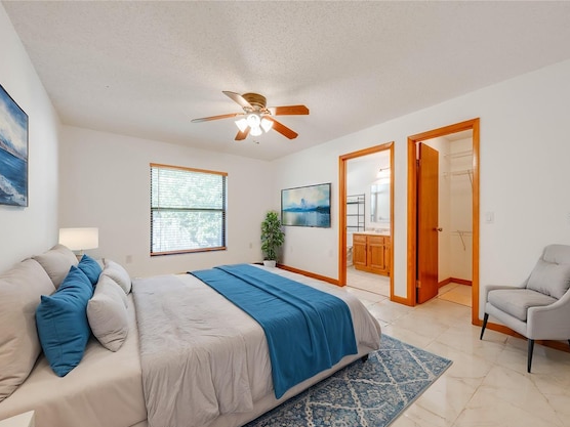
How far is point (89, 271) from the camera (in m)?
2.067
